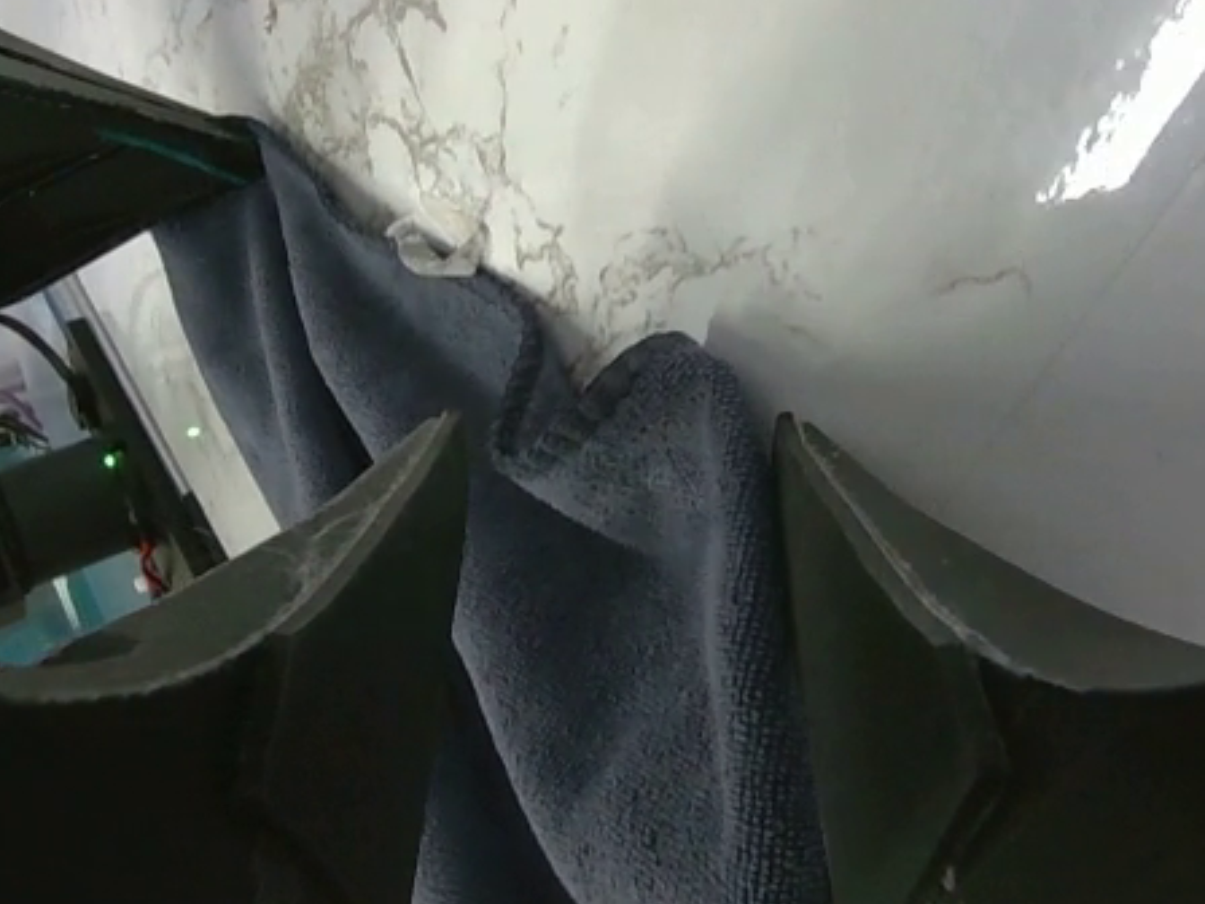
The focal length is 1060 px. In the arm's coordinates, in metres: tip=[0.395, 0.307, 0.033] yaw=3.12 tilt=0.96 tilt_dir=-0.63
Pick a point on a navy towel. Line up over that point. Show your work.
Navy towel: at (619, 795)
Where the gripper would land: (700, 409)
Gap right in the picture ~ 0.005 m, ignoring height (the point only appears left of the landing spot because of the viewpoint)
Gap up in the picture ~ -0.059 m
Picture right, in the arm's axes = (cos(yaw), sin(yaw)) = (cos(3.12), sin(3.12)) = (-1.000, 0.022)
Picture up, in the arm's axes = (-sin(yaw), cos(yaw)) = (-0.022, -1.000)
Move = gap right * picture right + gap up * picture up = 0.005 * (-1.000, 0.022) + (-0.059) * (-0.022, -1.000) = (-0.004, 0.059) m
New position = tip + move = (0.395, 0.307) + (-0.004, 0.059) = (0.391, 0.366) m
Distance to move = sqrt((-0.004)**2 + 0.059**2) = 0.059 m
Lined up already (within 0.02 m)? 0.059 >= 0.02, so no
